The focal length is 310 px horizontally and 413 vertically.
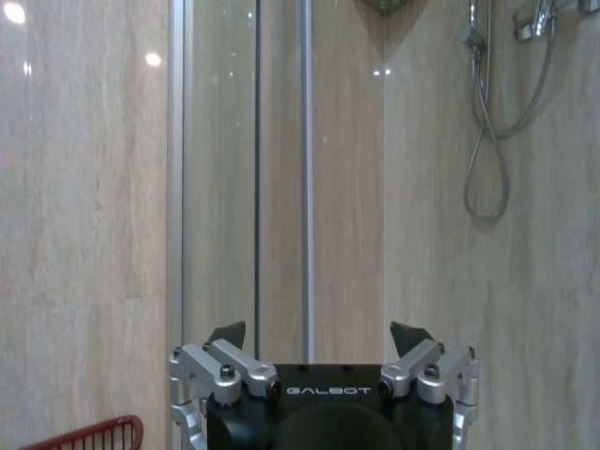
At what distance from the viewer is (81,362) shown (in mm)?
658

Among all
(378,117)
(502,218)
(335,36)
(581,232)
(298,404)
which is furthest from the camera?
(378,117)

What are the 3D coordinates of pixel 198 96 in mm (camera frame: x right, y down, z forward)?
(-272, -256, 790)

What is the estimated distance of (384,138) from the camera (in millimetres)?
1282

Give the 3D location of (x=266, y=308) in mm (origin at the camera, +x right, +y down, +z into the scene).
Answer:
(-113, 185, 937)

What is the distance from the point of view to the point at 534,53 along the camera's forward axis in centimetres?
89.1

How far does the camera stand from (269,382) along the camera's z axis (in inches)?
5.18

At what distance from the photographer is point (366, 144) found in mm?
1225

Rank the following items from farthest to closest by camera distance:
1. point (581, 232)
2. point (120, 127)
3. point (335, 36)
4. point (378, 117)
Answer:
1. point (378, 117)
2. point (335, 36)
3. point (581, 232)
4. point (120, 127)

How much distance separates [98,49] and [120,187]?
0.768 feet

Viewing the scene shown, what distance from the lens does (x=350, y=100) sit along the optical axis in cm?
117.3

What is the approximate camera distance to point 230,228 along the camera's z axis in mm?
848

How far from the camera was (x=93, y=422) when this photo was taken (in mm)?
671

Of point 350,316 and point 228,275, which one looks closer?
point 228,275

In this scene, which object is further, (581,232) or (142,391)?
(581,232)

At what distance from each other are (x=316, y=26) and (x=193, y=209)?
0.661 m

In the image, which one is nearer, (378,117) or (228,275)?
(228,275)

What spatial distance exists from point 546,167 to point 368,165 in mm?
563

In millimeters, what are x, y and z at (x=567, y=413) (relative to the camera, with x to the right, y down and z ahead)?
(700, 371, 814)

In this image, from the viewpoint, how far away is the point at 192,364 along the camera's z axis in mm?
145

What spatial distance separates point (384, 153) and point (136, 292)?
3.236ft

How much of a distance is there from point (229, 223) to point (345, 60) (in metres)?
0.670

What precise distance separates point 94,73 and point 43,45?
0.087 m
